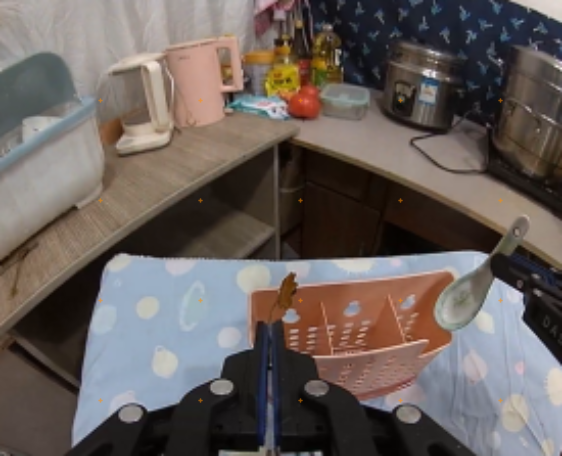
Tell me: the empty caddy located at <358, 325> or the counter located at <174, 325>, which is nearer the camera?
the empty caddy
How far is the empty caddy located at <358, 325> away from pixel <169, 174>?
447 mm
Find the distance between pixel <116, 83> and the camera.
638 mm
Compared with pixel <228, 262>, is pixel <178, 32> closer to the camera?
no
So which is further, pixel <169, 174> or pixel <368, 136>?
pixel <368, 136>
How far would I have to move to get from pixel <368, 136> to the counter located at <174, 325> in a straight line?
654 mm
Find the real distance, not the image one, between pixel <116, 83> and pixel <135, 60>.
147 mm
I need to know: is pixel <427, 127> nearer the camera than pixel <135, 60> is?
no
